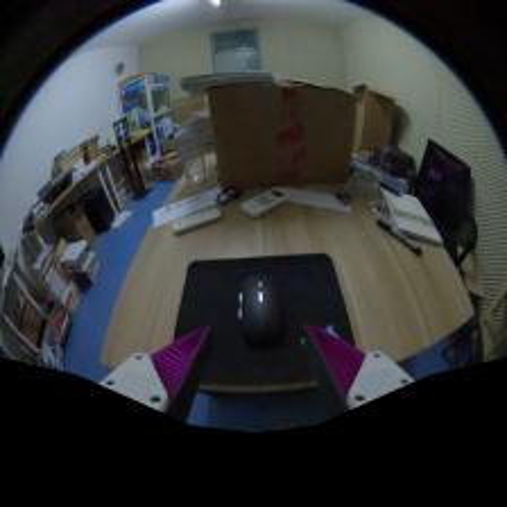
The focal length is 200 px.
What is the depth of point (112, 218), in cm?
185.0
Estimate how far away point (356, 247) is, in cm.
36.8
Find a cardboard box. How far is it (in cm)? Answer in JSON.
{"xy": [265, 134], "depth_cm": 44.0}
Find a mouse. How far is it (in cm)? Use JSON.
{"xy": [259, 297], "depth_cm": 25.8}
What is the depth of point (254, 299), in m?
0.26
